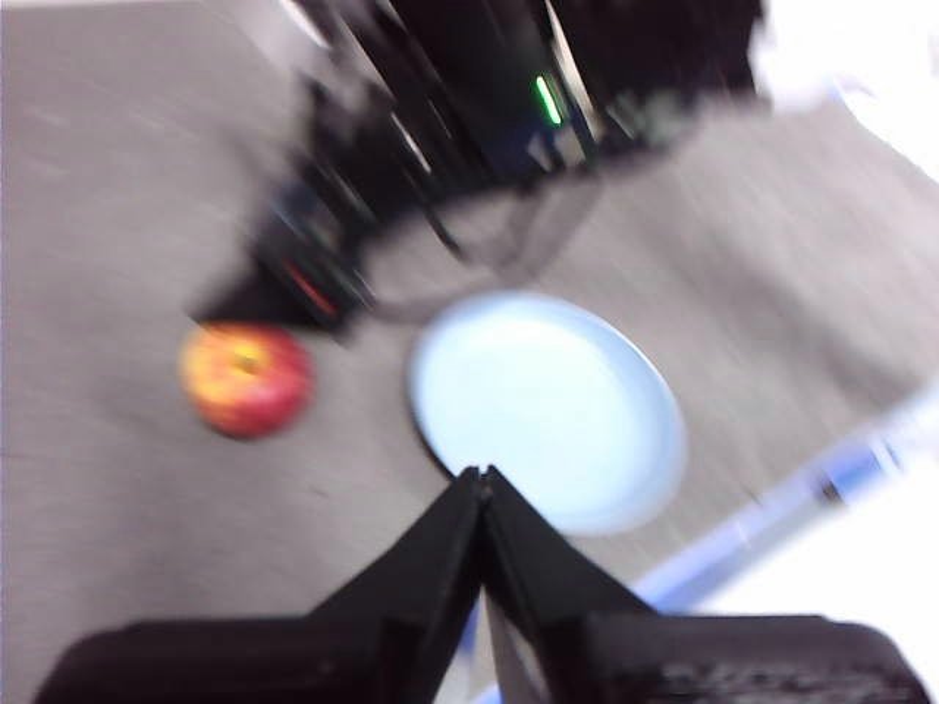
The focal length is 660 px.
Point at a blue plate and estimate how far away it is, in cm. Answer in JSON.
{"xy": [533, 389], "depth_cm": 50.6}
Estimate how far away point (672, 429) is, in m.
0.496
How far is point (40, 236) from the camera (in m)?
0.500
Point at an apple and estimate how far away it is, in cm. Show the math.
Location: (245, 373)
Edges: (247, 324), (247, 436)
Apparent span = 436 - 324 = 112 px
Physical span ≈ 6.9 cm
Depth = focal length × physical span / apparent span = 660 × 6.9 / 112 = 40.7 cm
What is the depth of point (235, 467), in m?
0.425
